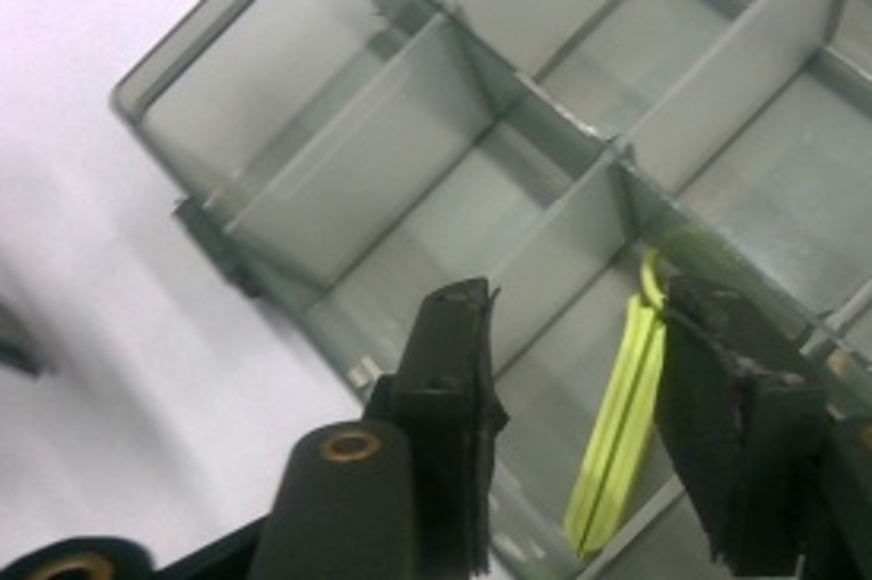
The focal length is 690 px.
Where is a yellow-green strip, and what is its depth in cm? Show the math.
Position in the image: (619, 432)
Endpoints: (584, 555), (662, 288)
Size in pixels = sqrt((662 - 584)^2 + (555 - 288)^2) = 278 px
Physical size: about 6.1 cm
Distance from the camera = focal length * physical size / size in pixels = 690 * 6.1 / 278 = 15.1 cm
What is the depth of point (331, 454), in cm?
7.2
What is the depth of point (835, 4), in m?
0.15
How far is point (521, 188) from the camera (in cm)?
17.4
